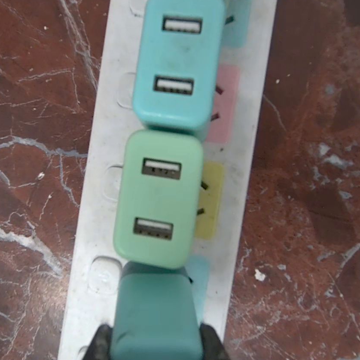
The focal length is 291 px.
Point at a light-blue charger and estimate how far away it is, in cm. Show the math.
Location: (178, 54)
Edges: (138, 55), (217, 65)
Size in pixels = sqrt((217 - 138)^2 + (65 - 55)^2) = 80 px
Actual size ≈ 2.5 cm
Distance = focal length * actual size / size in pixels = 291 * 2.5 / 80 = 9.1 cm
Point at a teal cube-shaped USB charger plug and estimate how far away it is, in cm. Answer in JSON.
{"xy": [153, 305], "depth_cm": 9.0}
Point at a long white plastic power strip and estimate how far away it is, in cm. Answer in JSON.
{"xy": [96, 224], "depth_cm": 14.2}
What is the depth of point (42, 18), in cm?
17.7
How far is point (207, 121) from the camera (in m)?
0.093
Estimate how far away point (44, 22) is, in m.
0.177
